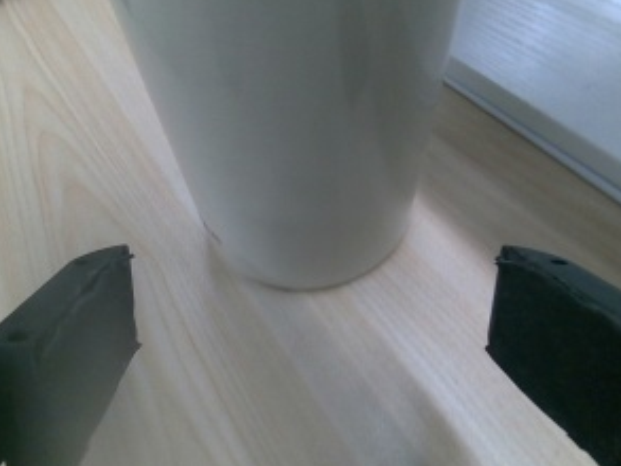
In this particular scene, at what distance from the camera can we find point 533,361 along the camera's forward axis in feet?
0.283

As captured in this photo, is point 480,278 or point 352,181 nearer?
point 352,181

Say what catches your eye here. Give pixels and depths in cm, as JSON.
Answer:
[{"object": "cup", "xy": [295, 123], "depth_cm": 10.2}]

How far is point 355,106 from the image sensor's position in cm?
10.2

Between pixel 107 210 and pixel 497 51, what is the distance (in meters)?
0.177

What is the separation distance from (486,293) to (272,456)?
8.5 centimetres

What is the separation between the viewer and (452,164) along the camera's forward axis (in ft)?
0.616

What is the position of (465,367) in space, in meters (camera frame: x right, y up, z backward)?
(0.046, -0.040, -0.141)

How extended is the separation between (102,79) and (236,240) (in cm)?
15.1

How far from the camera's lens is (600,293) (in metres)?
0.076

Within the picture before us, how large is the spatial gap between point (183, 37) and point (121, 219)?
0.111 meters

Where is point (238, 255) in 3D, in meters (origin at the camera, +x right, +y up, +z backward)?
(-0.024, -0.007, -0.153)

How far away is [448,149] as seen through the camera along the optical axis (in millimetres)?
193

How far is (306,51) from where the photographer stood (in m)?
0.089

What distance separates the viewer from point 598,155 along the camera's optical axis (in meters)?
0.170

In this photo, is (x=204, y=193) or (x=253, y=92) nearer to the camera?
(x=253, y=92)

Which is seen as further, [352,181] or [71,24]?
[71,24]

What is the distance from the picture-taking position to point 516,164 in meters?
0.186
